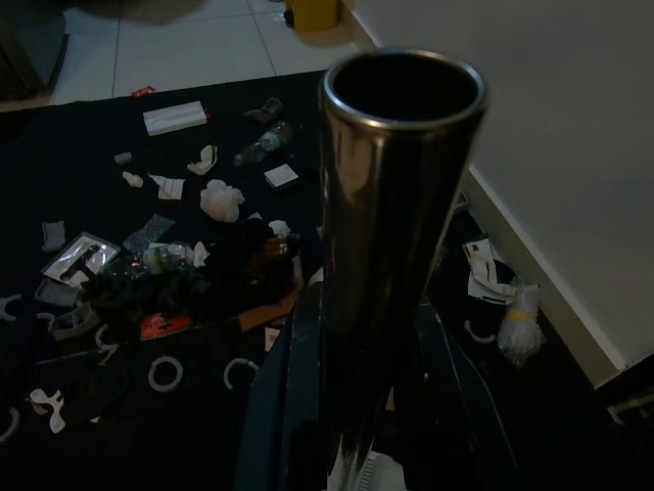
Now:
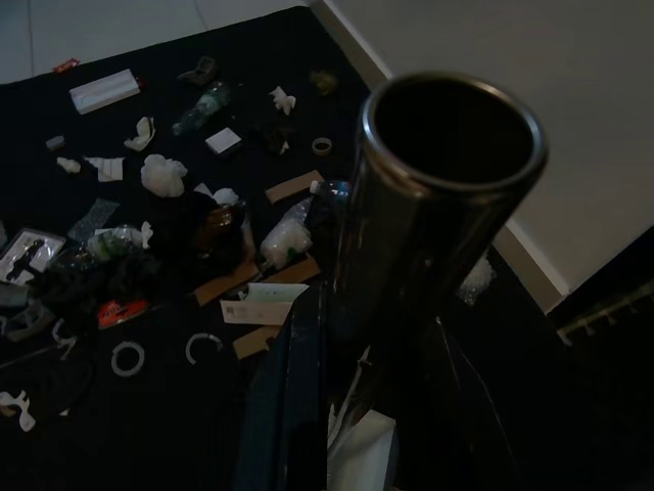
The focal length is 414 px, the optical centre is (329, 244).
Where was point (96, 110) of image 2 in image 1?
[164, 134]
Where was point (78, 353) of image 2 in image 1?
[117, 360]
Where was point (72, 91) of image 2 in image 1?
[145, 114]
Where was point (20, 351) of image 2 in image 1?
[62, 351]
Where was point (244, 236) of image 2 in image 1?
[294, 269]
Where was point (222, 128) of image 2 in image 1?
[281, 164]
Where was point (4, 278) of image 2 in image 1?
[58, 277]
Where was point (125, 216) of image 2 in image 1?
[179, 234]
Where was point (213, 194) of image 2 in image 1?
[268, 224]
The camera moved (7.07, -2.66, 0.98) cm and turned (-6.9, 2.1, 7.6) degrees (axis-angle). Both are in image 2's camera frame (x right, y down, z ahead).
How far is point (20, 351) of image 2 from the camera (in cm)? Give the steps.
Same point in image 1: (62, 351)
Lens distortion: small
With the camera's turn undone = (62, 351) rotated by (6.9, -2.1, -7.6) degrees = (61, 336)
Parallax in x = 61 - 20 = 41 px
Pixels from centre = 61 - 329 = -268 px
Depth = (focal length * move right - pixels from centre * move ahead) / parallax = (414 * 7.07 - (-268) * 0.98) / 41 = (2926.98 - (-262.64)) / 41 = 3189.62 / 41 = 77.8 cm
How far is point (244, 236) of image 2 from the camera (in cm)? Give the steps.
Same point in image 1: (294, 269)
Lens distortion: small
With the camera's turn undone = (294, 269) rotated by (6.9, -2.1, -7.6) degrees = (279, 225)
Parallax in x = 279 - 244 = 35 px
Pixels from centre = 279 - 329 = -50 px
Depth = (focal length * move right - pixels from centre * move ahead) / parallax = (414 * 7.07 - (-50) * 0.98) / 35 = (2926.98 - (-49)) / 35 = 2975.98 / 35 = 85.0 cm
